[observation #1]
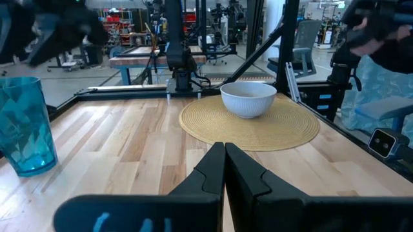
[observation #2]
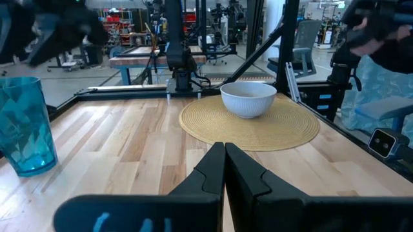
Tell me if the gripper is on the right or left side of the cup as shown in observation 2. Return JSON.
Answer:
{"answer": "right"}
